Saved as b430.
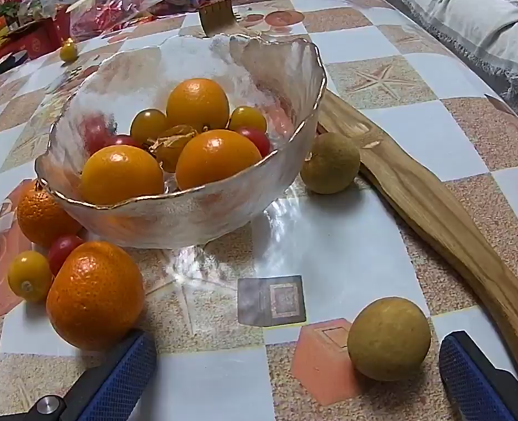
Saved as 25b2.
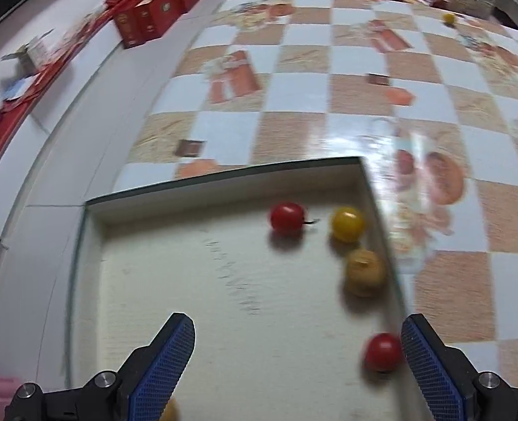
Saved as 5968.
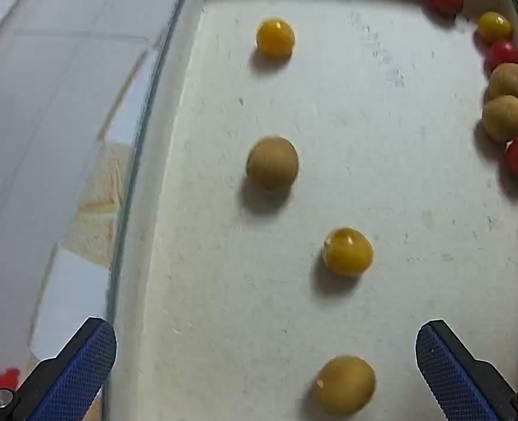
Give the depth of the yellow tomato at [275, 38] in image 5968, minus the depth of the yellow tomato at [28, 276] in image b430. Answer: 5.8 centimetres
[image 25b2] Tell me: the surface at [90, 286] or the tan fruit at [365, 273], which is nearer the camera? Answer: The tan fruit at [365, 273]
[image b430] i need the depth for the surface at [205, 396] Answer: 10.1 centimetres
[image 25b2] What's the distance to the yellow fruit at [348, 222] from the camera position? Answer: 18.9 centimetres
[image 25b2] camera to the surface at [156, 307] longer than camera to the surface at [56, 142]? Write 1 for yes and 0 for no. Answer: 0
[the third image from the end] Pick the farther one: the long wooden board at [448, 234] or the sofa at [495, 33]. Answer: The sofa
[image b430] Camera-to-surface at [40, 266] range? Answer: 12.2 centimetres
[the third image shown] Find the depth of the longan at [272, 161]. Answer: 15.3 centimetres
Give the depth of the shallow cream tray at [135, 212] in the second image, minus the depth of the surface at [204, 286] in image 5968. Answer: 5.9 centimetres
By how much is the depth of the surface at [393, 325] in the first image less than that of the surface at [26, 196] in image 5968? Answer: 75.7 centimetres
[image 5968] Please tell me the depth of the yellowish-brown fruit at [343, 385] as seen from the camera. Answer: 13.2 centimetres
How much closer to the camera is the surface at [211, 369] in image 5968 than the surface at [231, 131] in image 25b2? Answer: 11.7 centimetres
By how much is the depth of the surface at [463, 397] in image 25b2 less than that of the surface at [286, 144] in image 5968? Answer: 10.3 centimetres
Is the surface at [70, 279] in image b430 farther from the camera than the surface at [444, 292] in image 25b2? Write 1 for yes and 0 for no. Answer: 0
